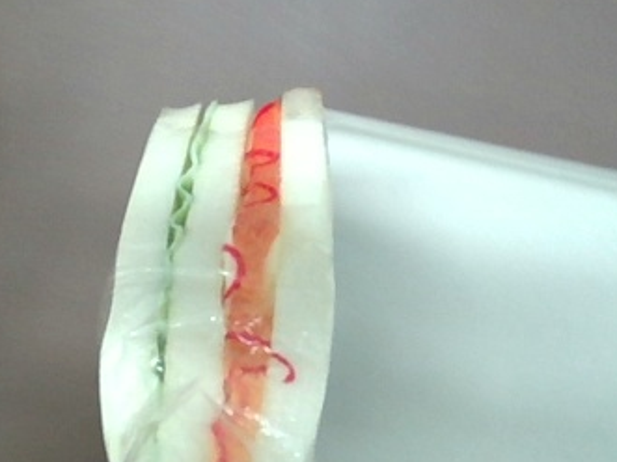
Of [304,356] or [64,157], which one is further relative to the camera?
[64,157]

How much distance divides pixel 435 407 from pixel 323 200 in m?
0.229

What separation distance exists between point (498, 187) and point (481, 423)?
116 mm

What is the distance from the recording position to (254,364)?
13.2 cm

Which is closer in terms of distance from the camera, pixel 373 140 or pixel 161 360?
pixel 161 360

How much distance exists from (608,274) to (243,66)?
191mm

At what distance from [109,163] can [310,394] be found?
9.15 inches

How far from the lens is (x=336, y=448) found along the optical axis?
0.358m

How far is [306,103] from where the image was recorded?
16.9 cm

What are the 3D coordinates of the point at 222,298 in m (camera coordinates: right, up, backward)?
(-0.017, -0.013, -0.138)

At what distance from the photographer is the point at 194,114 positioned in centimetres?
17.2

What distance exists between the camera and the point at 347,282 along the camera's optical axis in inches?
13.45

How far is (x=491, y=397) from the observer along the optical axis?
350mm

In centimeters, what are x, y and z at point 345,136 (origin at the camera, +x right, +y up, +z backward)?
(1.6, 4.1, -32.9)

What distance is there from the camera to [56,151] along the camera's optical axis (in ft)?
1.095

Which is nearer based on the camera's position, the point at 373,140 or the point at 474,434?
the point at 373,140

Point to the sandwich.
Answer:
(220, 366)

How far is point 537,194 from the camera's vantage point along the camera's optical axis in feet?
1.090
